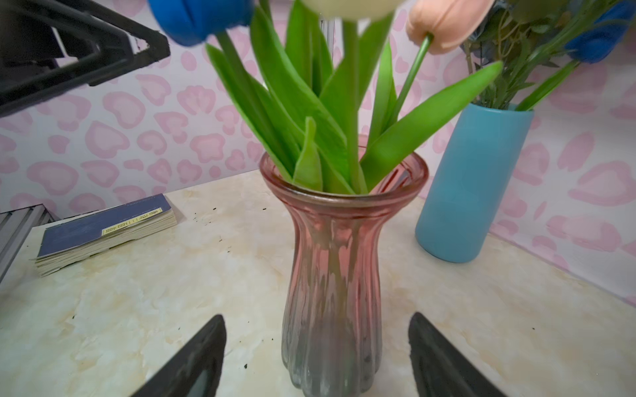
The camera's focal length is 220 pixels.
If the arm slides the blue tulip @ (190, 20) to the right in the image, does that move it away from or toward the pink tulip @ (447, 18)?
Toward.
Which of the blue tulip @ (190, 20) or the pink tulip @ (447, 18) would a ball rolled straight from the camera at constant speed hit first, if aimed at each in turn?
The blue tulip.
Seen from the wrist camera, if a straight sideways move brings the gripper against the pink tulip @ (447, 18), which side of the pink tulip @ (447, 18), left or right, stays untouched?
Right.
